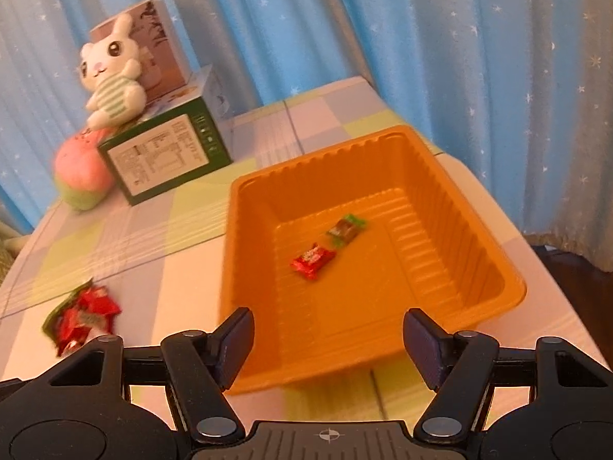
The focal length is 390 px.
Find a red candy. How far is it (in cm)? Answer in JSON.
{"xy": [310, 261], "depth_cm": 38.2}
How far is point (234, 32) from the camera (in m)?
0.762
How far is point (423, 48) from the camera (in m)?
0.813
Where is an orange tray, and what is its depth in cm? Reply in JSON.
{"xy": [425, 249], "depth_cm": 36.8}
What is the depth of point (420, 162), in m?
0.373
